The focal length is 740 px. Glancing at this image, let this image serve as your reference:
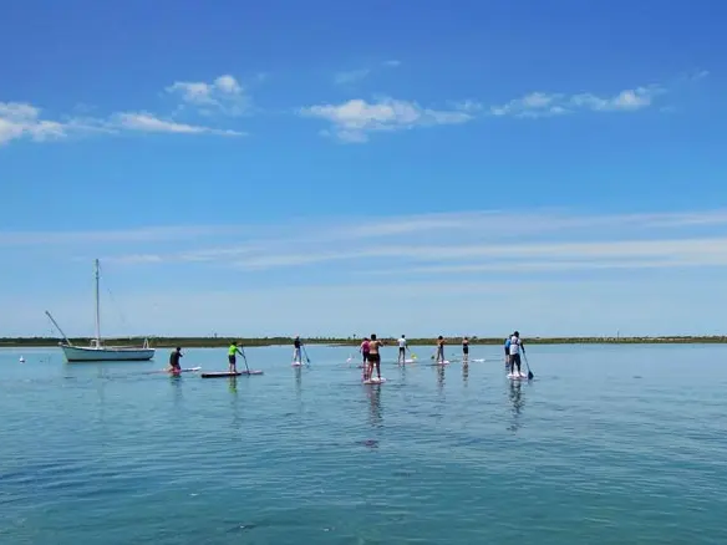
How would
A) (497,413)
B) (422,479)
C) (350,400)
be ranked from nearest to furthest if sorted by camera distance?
(422,479)
(497,413)
(350,400)

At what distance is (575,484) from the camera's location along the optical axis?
15.6 m

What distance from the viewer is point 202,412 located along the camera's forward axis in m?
30.0

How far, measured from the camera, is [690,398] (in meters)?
32.9

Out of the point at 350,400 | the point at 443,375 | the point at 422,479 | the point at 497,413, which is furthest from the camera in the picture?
the point at 443,375

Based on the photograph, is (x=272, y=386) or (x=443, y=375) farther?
(x=443, y=375)

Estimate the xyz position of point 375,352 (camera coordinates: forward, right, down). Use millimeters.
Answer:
(43074, 703, 4685)

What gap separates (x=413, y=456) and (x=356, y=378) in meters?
28.8

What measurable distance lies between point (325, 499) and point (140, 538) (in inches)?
147

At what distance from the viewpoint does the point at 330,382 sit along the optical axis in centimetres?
4486

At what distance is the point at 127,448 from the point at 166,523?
8768 millimetres

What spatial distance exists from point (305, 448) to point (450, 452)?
400 cm

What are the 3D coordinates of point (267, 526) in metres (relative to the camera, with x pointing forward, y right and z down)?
(13.05, -1.68, 4.46)

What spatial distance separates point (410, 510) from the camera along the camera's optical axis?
13.8 meters

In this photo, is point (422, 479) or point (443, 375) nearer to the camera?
point (422, 479)

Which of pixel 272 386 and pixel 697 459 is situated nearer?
pixel 697 459

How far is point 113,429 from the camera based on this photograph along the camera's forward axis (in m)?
25.6

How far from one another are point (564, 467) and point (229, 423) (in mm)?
13013

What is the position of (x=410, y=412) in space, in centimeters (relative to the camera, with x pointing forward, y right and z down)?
(2829, 179, 537)

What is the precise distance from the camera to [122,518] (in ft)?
45.7

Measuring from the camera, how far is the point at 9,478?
1771cm

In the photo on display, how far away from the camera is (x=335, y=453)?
19647 millimetres

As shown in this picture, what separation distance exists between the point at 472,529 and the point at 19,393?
36059mm
